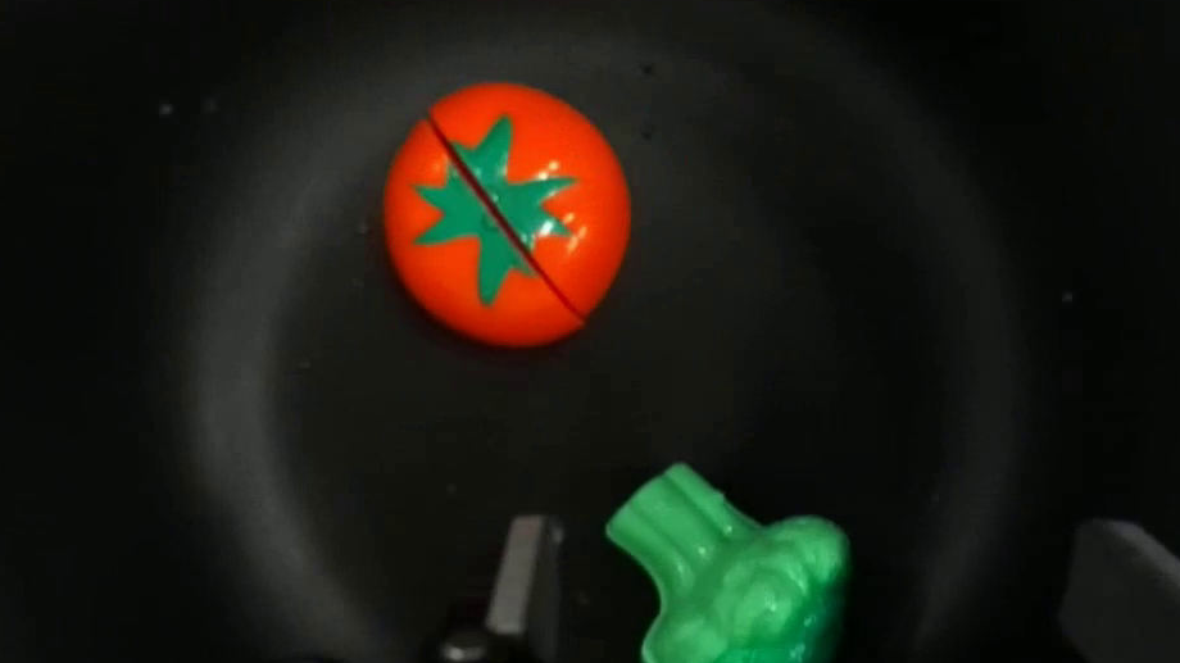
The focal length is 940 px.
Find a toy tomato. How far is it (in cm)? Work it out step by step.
Pixel: (508, 200)
Opposite edges: (450, 327), (562, 103)
Apparent size = √((562 - 450)² + (327 - 103)²) = 250 px
Real size ≈ 5.9 cm
Distance from the camera = focal length × real size / apparent size = 940 × 5.9 / 250 = 22.2 cm
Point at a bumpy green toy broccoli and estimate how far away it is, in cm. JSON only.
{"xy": [741, 639], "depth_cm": 21.2}
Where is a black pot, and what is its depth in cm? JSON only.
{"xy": [953, 328], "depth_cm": 23.0}
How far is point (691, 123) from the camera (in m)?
0.236
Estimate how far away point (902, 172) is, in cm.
22.4
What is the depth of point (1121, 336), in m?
0.196
